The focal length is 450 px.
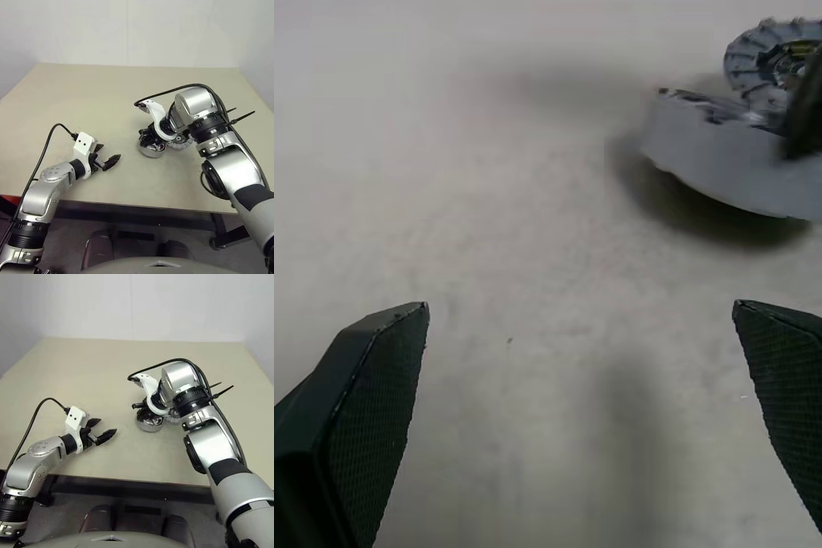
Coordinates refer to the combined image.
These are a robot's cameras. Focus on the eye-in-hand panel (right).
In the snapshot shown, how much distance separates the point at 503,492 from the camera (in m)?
0.114

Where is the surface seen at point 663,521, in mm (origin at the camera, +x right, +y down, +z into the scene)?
(30, 64, 115)

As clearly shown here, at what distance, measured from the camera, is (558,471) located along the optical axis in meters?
0.119

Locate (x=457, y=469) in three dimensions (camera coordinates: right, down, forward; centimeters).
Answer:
(-2.3, 5.1, 11.5)

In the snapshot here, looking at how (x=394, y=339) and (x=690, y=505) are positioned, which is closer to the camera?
(x=394, y=339)

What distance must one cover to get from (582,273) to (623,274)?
0.015 m

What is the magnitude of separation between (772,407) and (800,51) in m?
0.180

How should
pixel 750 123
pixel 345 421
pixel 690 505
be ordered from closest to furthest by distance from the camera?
pixel 345 421, pixel 690 505, pixel 750 123

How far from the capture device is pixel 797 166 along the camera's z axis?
15.4cm

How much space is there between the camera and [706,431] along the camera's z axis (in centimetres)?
13.1

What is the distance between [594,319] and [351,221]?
97 millimetres

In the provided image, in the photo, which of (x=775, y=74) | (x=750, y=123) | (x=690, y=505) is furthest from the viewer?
(x=775, y=74)

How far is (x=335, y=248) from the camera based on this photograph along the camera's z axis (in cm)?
15.8

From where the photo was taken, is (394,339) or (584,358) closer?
(394,339)

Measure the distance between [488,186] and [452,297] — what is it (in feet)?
0.186

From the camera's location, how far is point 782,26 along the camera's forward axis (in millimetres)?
209

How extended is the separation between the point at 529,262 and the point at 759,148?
3.46 inches

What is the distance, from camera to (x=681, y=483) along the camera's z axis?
12.1cm

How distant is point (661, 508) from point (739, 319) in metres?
0.054

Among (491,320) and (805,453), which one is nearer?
(805,453)

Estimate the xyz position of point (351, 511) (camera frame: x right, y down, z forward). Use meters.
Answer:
(-0.028, 0.034, 0.061)

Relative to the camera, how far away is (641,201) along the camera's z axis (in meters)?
0.192

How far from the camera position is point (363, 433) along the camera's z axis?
66 mm
